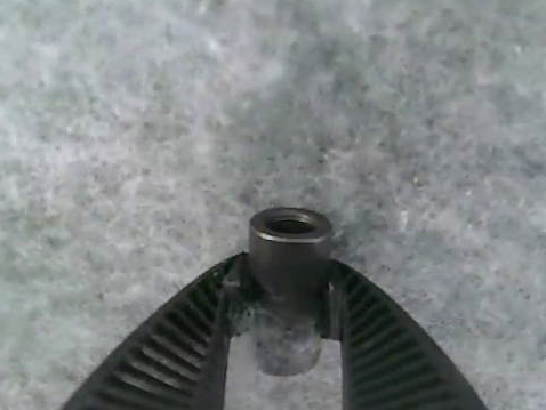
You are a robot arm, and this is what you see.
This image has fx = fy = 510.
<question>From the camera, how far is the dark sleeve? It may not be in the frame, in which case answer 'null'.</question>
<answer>107 mm</answer>
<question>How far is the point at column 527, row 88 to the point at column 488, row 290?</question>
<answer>51 mm</answer>
